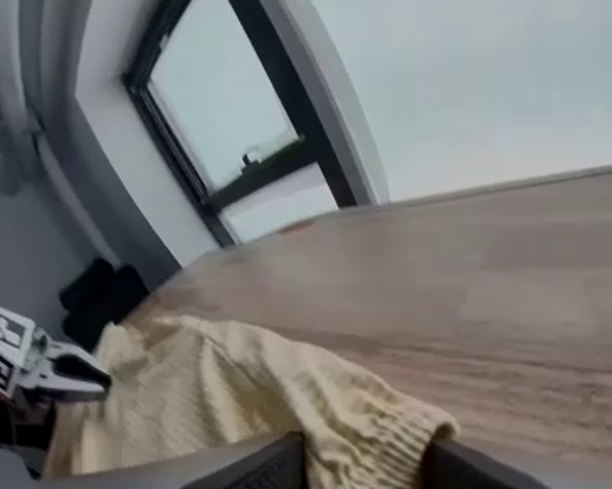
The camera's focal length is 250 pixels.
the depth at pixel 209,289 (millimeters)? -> 526 millimeters
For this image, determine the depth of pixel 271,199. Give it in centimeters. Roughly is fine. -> 116 centimeters
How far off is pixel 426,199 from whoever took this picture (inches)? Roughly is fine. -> 15 inches
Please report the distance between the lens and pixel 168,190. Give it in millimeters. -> 1364 millimeters
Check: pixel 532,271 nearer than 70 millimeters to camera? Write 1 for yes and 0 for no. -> 0
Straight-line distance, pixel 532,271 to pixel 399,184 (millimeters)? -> 703 millimeters
